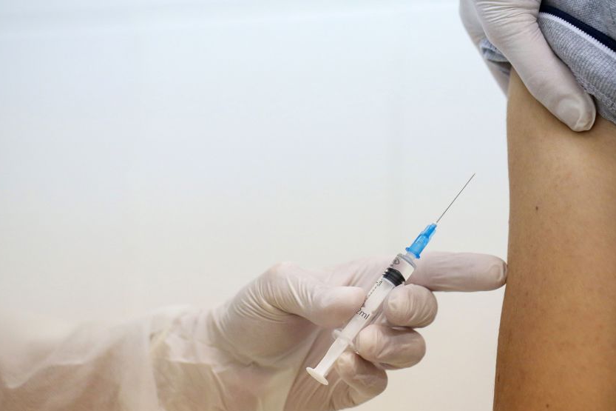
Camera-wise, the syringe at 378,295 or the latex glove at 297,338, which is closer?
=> the syringe
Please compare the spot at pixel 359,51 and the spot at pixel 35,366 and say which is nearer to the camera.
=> the spot at pixel 35,366
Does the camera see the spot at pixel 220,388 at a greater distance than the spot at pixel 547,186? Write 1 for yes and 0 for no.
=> 1
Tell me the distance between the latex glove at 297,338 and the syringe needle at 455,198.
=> 0.119 metres
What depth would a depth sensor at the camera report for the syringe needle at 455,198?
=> 0.471 metres
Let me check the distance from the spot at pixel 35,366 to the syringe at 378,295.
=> 0.170 metres
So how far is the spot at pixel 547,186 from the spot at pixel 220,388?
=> 0.200 metres
